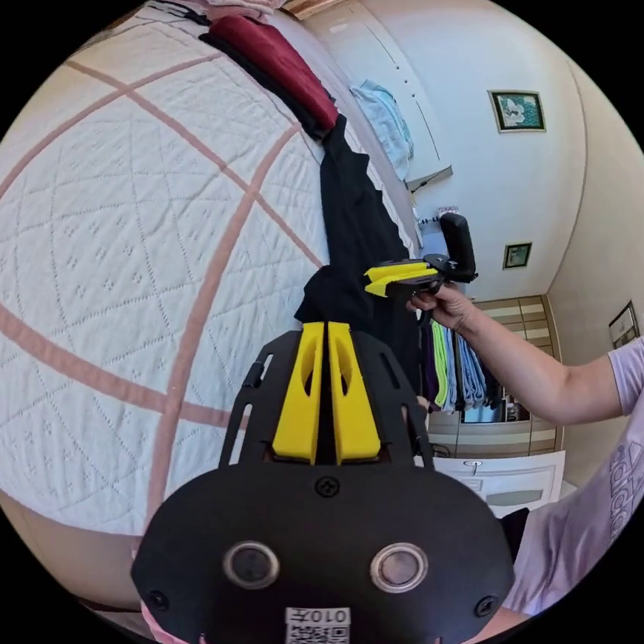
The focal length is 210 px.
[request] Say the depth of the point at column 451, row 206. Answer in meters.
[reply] 2.148 m
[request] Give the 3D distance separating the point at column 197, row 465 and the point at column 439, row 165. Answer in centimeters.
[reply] 279.1 cm
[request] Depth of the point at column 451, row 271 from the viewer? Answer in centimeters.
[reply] 30.0 cm
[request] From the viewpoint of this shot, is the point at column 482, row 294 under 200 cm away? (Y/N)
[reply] N
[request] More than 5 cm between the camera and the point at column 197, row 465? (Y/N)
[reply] Y
